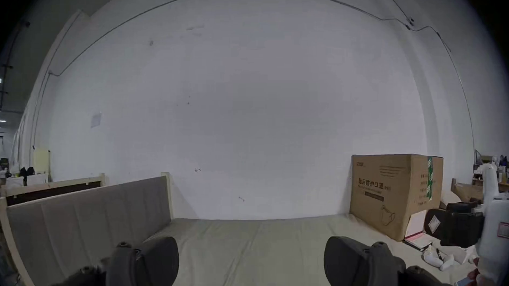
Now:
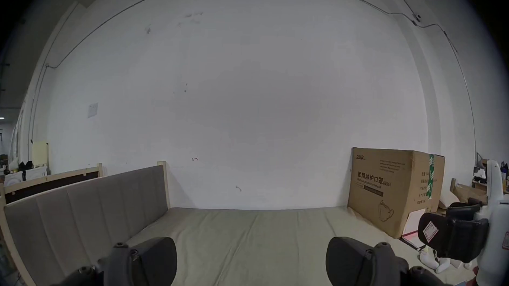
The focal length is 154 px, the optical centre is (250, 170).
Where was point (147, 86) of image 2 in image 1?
[150, 98]
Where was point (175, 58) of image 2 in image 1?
[178, 71]
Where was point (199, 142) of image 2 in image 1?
[202, 154]
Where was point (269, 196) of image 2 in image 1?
[272, 206]
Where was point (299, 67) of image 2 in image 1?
[298, 78]
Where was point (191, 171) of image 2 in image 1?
[194, 182]
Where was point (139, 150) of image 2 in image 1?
[143, 161]
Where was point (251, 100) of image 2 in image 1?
[252, 112]
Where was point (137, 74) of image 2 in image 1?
[140, 86]
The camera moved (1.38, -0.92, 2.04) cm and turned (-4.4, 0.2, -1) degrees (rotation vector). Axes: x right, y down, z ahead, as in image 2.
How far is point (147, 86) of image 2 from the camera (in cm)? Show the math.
Match in image 1: (150, 98)
Lens distortion: too large to triangulate
Depth ≈ 101.6 cm
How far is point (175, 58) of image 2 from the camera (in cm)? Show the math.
Match in image 1: (178, 71)
Lens distortion: too large to triangulate
Depth ≈ 98.5 cm
